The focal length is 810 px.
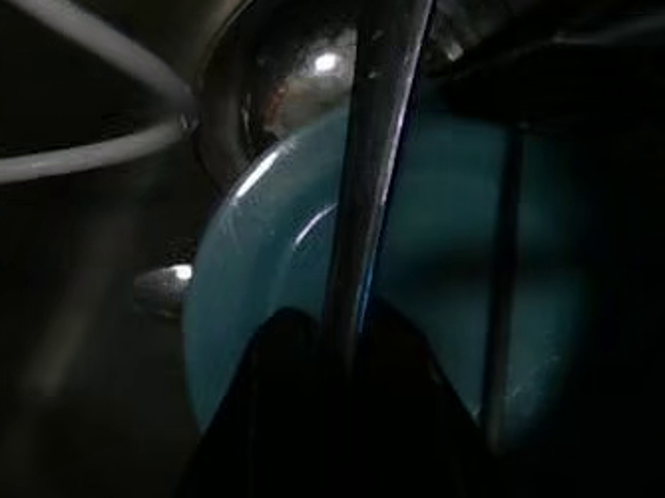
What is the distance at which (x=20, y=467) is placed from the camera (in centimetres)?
36.1

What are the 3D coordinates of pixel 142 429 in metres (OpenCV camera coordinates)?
(-0.089, 0.084, 0.375)

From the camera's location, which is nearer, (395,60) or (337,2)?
(395,60)

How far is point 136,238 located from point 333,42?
0.146 meters

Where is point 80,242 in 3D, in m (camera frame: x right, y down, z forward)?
(-0.128, -0.004, 0.405)

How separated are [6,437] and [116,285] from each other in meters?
0.091

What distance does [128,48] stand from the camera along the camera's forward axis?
0.784ft

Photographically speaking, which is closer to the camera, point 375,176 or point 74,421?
point 375,176

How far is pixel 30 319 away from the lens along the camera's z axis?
0.387m

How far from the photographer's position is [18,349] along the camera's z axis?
38.3cm

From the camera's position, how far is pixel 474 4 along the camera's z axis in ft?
1.266

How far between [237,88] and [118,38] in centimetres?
18.8

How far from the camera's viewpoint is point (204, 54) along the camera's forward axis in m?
0.433

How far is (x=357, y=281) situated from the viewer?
0.091 meters

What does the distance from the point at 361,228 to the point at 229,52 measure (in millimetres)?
354

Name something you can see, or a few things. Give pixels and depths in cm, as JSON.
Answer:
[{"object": "drain", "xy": [311, 58], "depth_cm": 43.0}]

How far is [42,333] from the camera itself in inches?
15.46

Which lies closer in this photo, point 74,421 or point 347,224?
point 347,224
